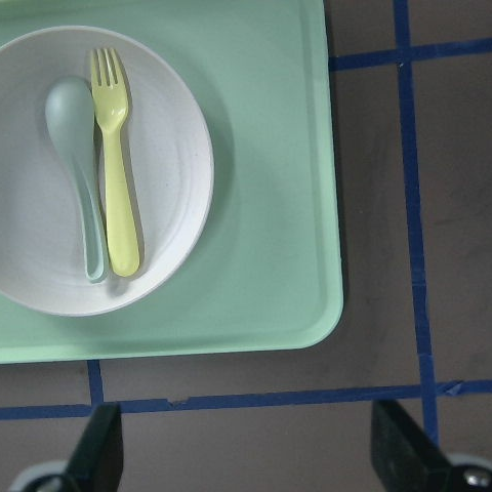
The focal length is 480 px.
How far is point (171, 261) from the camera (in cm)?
33.2
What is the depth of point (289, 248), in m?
0.342
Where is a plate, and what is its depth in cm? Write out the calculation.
Location: (5, 190)
Endpoints: (74, 26), (74, 315)
Span in the image = 315 - 26 = 289 px
Physical span: about 19.8 cm
Depth = focal length * physical span / span in the image = 480 * 19.8 / 289 = 32.9 cm
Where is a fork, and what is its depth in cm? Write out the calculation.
Location: (110, 97)
Endpoints: (105, 48), (128, 275)
Span in the image = sqrt((128 - 105)^2 + (275 - 48)^2) = 228 px
Physical span: about 16.0 cm
Depth = focal length * physical span / span in the image = 480 * 16.0 / 228 = 33.7 cm
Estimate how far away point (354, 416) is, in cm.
34.7
